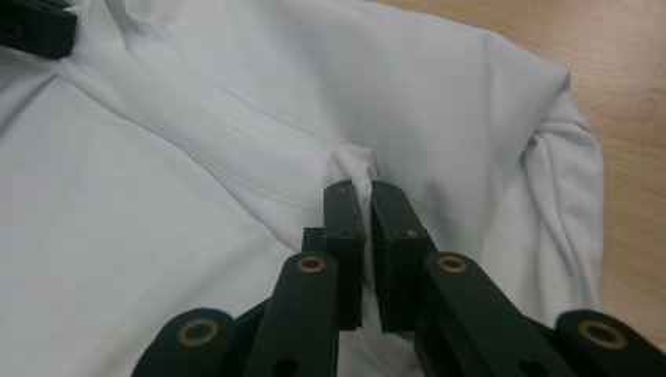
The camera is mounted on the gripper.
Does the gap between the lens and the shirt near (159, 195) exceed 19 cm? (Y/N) N.
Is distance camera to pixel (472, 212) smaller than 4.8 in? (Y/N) Y.
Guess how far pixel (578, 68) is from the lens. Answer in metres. Approx. 0.133 m.
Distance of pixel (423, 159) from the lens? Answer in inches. Approx. 3.7 in.
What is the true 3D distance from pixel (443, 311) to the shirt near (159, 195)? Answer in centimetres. Approx. 9.6 cm.
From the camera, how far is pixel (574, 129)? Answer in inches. Approx. 3.8 in.
